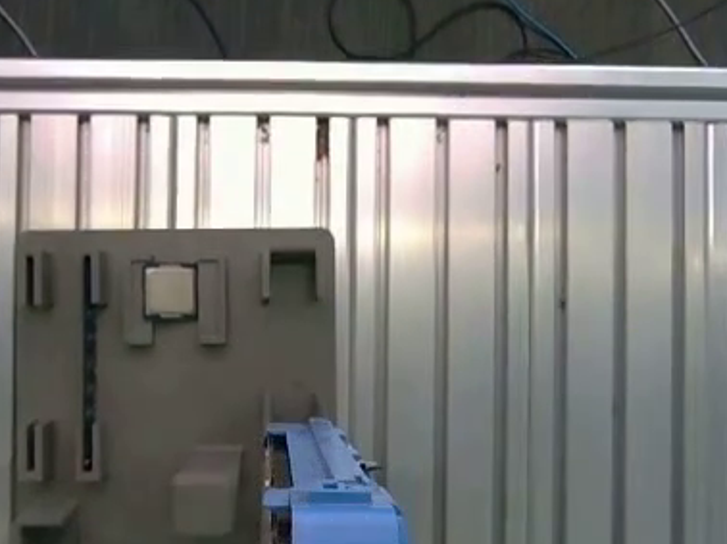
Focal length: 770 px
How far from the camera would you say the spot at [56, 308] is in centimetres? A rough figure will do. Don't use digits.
Forty-eight centimetres

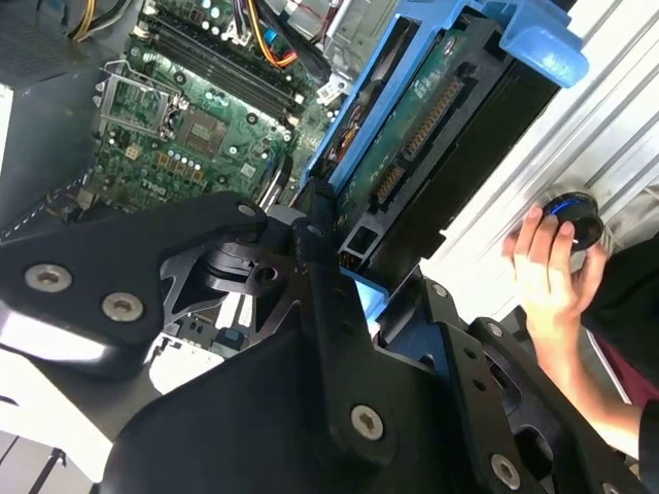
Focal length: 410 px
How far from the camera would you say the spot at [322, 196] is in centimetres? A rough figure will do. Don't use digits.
Fourteen centimetres

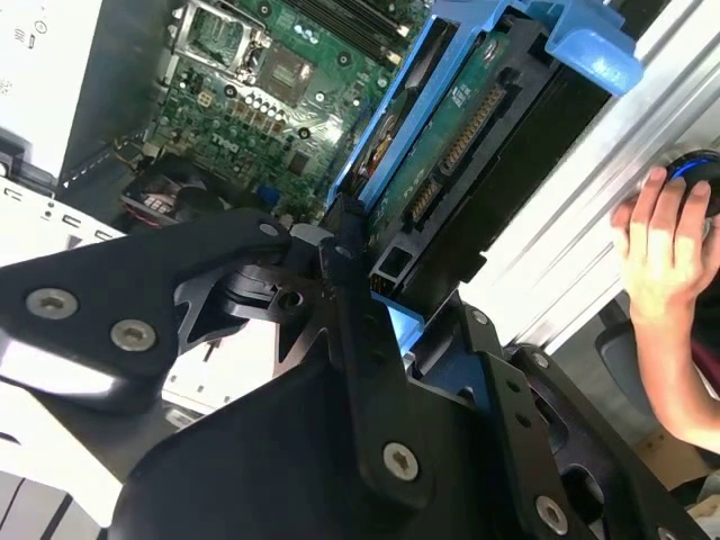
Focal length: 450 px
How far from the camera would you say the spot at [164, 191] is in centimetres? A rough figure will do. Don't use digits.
Thirty-four centimetres

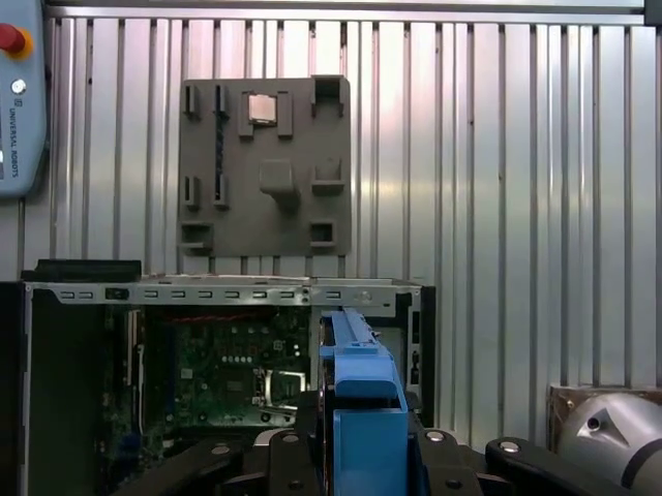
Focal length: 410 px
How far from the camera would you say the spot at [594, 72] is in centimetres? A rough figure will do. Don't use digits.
Fifty-two centimetres

